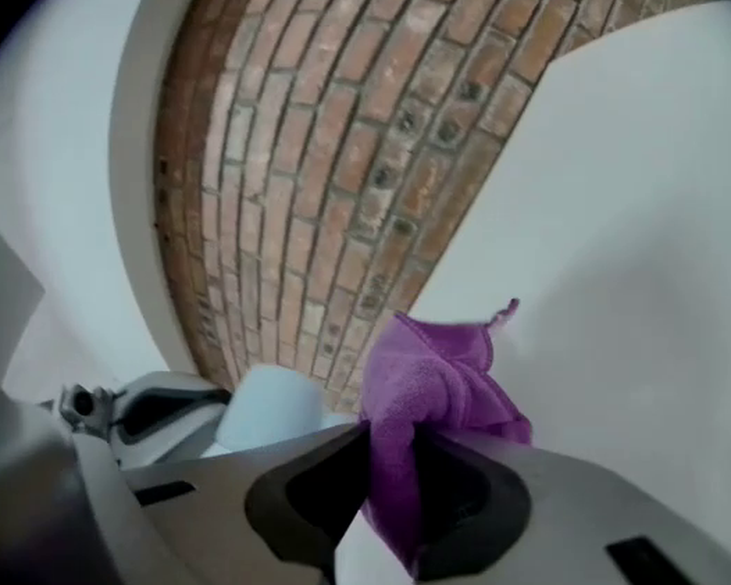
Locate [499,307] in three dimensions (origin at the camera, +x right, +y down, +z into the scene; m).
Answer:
(0.135, 0.013, 0.187)

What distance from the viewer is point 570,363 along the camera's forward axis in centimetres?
9.4

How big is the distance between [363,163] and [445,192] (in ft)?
0.47

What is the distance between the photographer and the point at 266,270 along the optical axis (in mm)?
470

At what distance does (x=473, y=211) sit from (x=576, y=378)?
296 mm

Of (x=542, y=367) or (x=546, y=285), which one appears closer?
(x=542, y=367)

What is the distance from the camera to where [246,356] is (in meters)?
0.67

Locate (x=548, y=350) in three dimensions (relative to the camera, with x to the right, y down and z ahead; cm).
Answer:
(13.3, 4.0, 11.6)

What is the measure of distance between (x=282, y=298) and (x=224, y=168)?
0.31 metres

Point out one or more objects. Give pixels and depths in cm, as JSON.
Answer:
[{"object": "purple cloth", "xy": [430, 377], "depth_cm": 9.2}, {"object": "pale fan", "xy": [274, 405], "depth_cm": 10.3}]

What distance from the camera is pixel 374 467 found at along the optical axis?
8.6 centimetres

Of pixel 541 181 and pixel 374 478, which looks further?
pixel 541 181

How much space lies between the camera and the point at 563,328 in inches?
4.28

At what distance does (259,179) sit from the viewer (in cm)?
36.7

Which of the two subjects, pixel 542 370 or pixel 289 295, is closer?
pixel 542 370

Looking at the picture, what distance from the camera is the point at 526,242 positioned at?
0.574ft

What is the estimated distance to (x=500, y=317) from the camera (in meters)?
0.17

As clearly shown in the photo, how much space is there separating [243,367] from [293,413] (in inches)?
30.03
